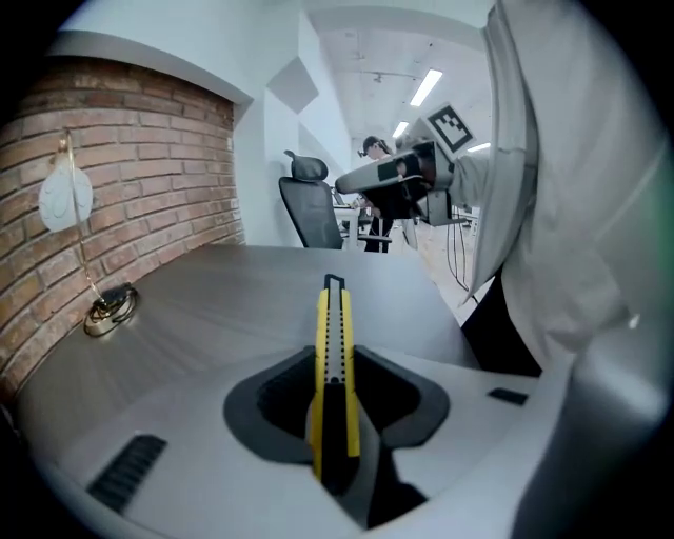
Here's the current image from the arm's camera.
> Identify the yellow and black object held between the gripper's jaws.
It is a utility knife with a retractable blade.
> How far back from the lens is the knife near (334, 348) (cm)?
10.2 centimeters
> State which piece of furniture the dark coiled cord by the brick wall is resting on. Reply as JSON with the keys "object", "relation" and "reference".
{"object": "dark coiled cord", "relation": "on", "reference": "grey table"}
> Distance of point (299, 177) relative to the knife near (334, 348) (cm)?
82.1 centimeters
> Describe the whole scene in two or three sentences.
A gripper holds a yellow and black utility knife above a grey tabletop beside a brick wall. On the right, someone in a light-coloured top is close to the camera, near another dark device with a black-and-white square marker. In the background are an office chair, another person and a white room with ceiling lights.
